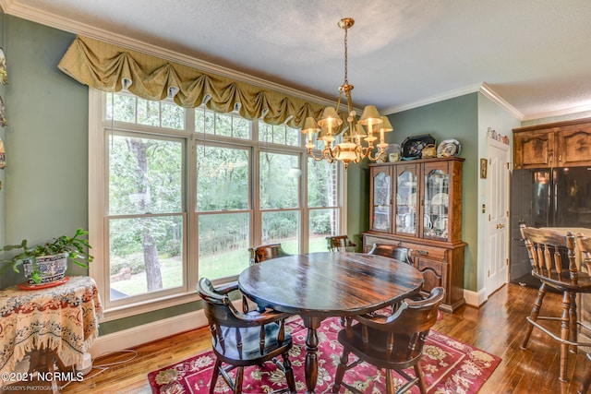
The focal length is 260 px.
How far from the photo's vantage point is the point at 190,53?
2.51 metres

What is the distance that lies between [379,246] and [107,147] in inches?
109

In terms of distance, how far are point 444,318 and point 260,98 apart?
3.27 meters

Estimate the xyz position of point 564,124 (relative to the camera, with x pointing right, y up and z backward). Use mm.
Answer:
(3804, 1031, -3668)

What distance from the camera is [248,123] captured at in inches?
123

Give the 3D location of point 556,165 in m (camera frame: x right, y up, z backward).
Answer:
(3.74, 0.45, -3.72)

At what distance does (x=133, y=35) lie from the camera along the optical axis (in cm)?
221

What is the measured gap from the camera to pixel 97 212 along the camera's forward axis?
2.20m

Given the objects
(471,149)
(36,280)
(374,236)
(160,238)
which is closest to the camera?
(36,280)

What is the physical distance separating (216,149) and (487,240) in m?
3.61

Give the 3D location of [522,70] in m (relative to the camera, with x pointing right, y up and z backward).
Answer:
(2.43, 1.35, -2.78)

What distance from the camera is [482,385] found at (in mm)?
1899

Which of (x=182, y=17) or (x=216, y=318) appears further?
(x=182, y=17)

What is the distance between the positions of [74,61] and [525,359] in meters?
4.39

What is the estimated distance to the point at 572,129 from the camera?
11.8ft

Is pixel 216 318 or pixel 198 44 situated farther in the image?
pixel 198 44

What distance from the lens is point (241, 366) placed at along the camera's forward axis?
1.51 metres

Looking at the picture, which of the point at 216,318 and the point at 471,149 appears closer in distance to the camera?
the point at 216,318

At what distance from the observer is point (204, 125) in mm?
2793

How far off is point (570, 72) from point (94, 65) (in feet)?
15.3

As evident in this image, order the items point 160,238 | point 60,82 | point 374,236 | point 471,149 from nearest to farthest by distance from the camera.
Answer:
1. point 60,82
2. point 160,238
3. point 471,149
4. point 374,236

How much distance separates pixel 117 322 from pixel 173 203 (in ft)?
3.77

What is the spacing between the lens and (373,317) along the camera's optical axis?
1570 millimetres
